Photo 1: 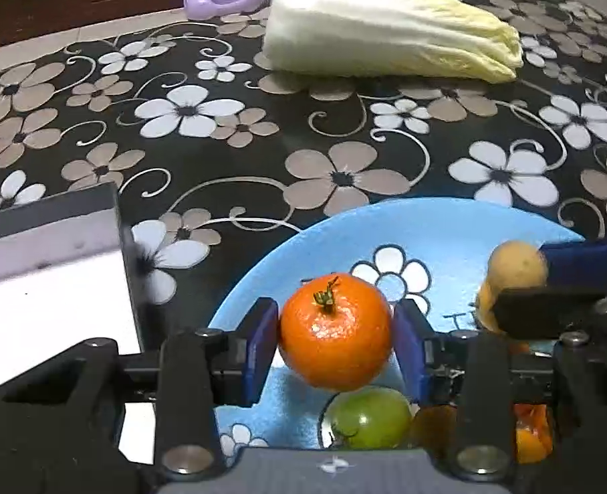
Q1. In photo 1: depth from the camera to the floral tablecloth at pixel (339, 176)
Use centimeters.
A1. 29.9 centimeters

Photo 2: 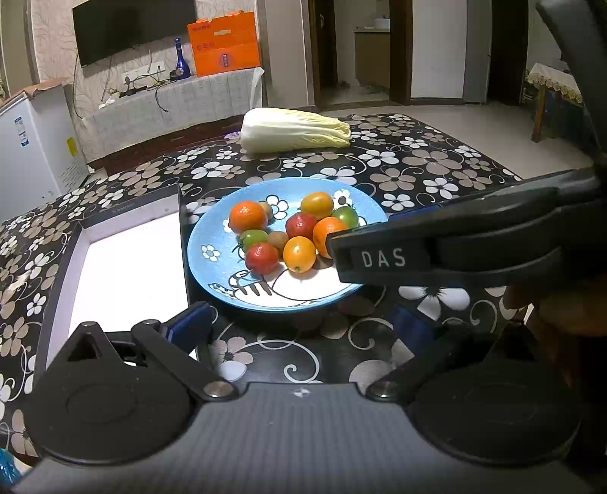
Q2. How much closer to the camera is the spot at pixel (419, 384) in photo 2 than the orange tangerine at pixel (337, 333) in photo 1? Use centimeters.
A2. 8.8 centimeters

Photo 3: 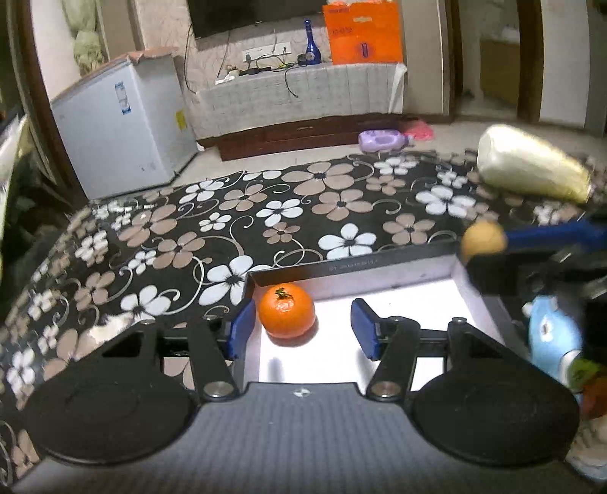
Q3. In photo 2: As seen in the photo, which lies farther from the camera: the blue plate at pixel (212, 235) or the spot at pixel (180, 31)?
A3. The spot at pixel (180, 31)

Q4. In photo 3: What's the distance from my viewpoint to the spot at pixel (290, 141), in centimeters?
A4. 168.9 centimeters

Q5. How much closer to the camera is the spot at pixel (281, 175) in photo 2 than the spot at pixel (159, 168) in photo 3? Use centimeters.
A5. 111.6 centimeters

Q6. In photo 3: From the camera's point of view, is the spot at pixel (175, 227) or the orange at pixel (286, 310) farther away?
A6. The spot at pixel (175, 227)

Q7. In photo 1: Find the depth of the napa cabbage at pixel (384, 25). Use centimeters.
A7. 32.6 centimeters

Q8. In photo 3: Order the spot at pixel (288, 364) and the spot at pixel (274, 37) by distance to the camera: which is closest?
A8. The spot at pixel (288, 364)

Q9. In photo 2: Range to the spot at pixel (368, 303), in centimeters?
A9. 24.8 centimeters

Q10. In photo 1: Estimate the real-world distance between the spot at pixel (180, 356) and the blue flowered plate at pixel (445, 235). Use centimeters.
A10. 16.7 centimeters

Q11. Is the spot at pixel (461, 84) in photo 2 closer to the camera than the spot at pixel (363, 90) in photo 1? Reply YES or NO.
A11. NO

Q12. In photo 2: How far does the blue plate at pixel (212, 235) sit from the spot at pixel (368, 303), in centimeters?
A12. 18.2 centimeters

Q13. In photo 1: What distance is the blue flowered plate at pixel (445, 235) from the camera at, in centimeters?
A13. 23.4 centimeters

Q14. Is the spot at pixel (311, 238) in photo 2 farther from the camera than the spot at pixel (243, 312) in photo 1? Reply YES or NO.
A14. YES

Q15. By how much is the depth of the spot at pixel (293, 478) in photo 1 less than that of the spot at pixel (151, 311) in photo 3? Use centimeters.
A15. 19.3 centimeters

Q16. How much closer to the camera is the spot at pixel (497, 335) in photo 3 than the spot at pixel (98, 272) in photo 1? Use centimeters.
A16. 9.6 centimeters

